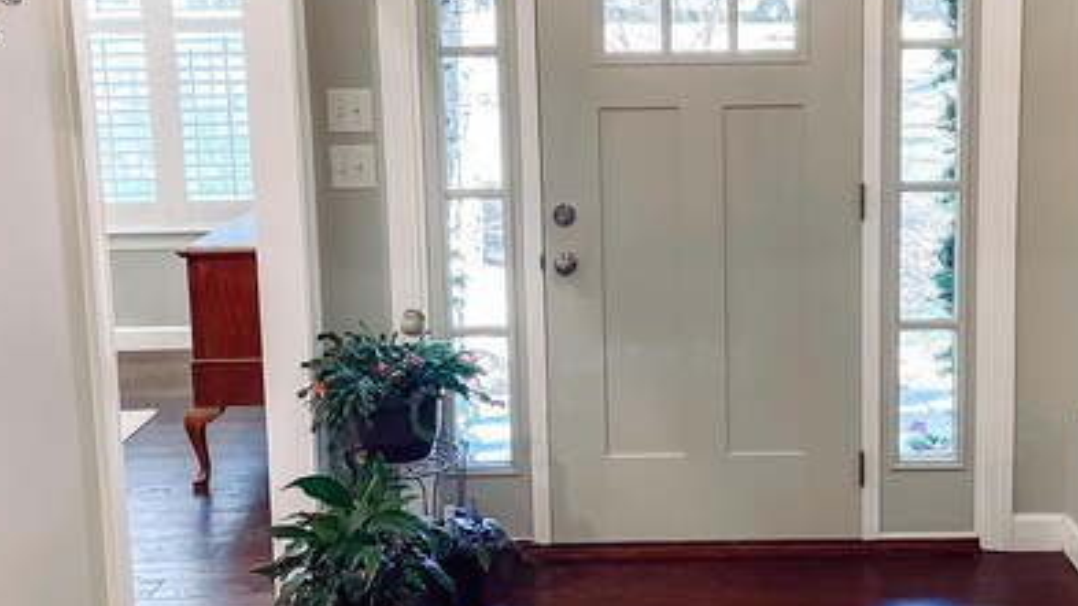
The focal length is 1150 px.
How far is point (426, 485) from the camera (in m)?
3.15
